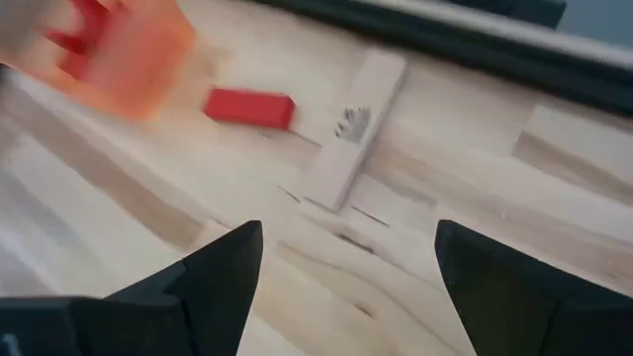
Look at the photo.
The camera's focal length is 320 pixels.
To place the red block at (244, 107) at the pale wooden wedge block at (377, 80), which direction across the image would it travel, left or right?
Right.
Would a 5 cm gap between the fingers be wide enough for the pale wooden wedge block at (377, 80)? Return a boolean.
True
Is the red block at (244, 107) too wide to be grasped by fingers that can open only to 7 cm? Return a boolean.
False
